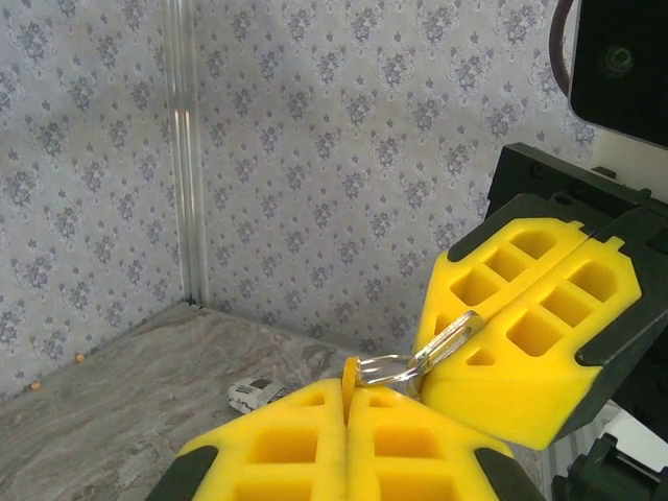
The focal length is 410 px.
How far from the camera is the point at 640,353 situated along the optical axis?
10.8 centimetres

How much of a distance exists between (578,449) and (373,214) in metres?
0.473

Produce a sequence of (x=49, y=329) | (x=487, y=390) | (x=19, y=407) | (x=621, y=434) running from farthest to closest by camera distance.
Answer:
(x=49, y=329) → (x=19, y=407) → (x=621, y=434) → (x=487, y=390)

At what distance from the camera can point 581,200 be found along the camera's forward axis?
0.134 meters

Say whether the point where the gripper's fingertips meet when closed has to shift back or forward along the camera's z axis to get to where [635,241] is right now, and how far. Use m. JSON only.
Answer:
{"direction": "forward", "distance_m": 0.018}

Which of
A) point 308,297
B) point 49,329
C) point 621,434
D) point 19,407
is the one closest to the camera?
point 621,434

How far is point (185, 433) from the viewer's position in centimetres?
55.2

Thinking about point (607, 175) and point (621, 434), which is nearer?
point (607, 175)

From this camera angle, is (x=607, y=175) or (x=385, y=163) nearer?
(x=607, y=175)

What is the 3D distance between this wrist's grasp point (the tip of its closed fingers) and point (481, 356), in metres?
0.037

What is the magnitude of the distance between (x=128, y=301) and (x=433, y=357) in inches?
32.44

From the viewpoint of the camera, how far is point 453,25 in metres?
0.605

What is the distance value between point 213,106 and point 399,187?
401mm

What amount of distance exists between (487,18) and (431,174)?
23.9 cm

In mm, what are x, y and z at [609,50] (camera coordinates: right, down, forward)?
(70, -52, 105)

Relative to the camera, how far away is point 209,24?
0.751 metres

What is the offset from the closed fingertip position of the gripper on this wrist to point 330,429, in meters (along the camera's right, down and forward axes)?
(-0.003, -0.005, -0.025)

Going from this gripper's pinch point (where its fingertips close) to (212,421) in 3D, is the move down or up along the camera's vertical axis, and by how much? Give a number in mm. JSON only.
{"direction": "down", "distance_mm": 206}

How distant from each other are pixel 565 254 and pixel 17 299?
729 millimetres

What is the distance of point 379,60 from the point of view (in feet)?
2.163

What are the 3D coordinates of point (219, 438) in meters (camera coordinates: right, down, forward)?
(-0.019, 0.030, 0.066)

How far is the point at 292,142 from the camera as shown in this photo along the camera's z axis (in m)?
0.761

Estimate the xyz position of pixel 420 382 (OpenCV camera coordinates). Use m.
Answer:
(0.020, 0.033, 0.102)

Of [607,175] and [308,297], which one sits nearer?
[607,175]

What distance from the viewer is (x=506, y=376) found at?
96 millimetres

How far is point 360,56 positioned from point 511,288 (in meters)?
0.649

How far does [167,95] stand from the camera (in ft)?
2.579
